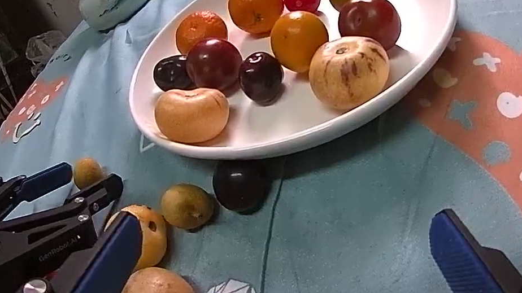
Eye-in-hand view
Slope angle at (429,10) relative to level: 41°
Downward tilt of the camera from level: 45°
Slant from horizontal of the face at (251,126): 3°
